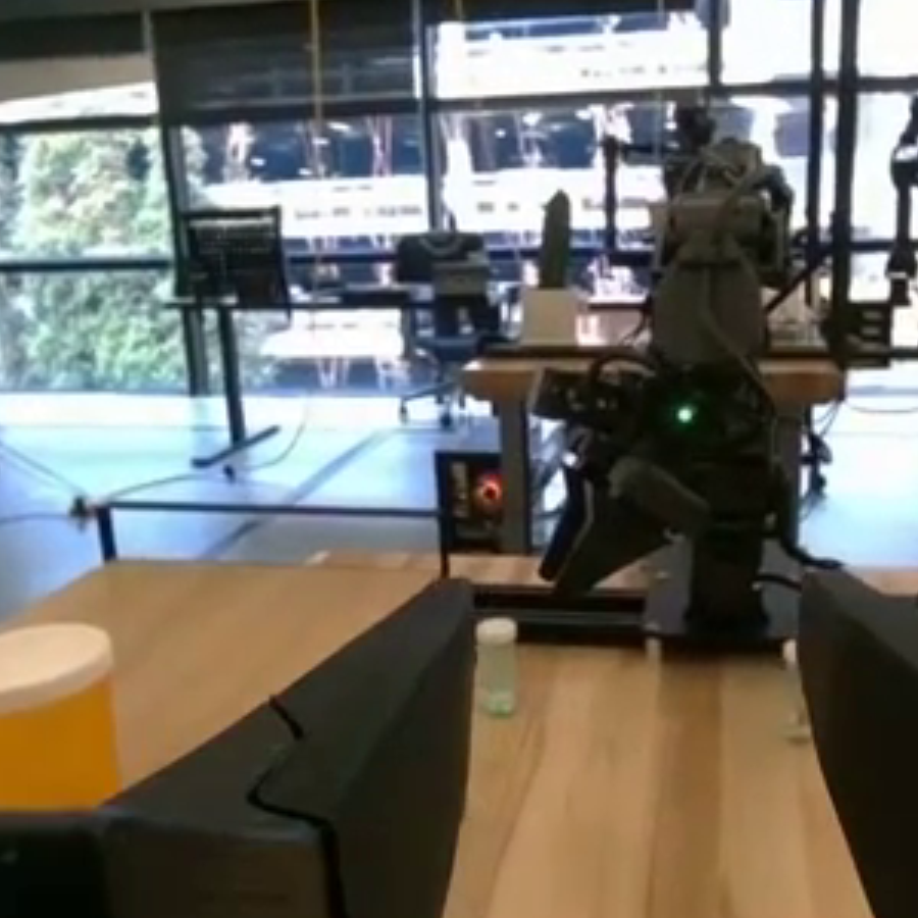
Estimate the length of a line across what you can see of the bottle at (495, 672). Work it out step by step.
Actual size ≈ 6.6 cm
Endpoints: (495, 619), (495, 714)
Size in the image = 714 − 619 = 95 px
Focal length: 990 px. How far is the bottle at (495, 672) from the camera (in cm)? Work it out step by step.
Depth = focal length × actual size / size in the image = 990 × 6.6 / 95 = 68.8 cm
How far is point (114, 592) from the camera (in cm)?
51.4
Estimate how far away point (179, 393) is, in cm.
438.7
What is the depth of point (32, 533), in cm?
339.8
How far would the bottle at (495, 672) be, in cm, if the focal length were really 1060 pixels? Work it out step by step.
Depth = focal length × actual size / size in the image = 1060 × 6.6 / 95 = 73.6 cm
